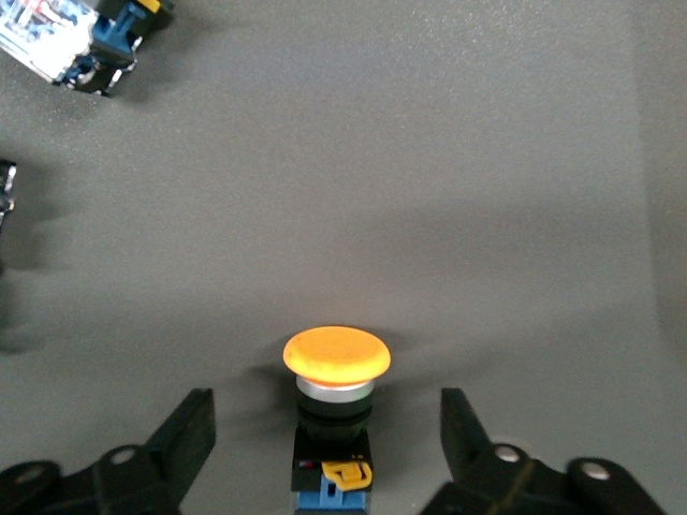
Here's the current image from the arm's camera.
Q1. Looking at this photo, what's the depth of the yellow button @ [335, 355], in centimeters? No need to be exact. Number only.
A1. 15

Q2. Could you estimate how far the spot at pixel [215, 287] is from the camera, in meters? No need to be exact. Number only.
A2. 0.16

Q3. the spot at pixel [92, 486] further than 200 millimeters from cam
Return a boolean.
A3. False

